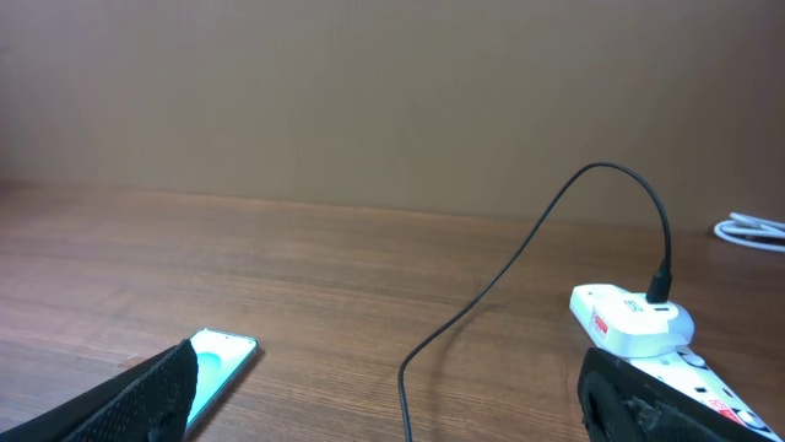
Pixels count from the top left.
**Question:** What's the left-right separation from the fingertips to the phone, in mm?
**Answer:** 143 millimetres left

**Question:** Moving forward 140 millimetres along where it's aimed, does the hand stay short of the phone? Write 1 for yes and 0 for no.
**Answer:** 1

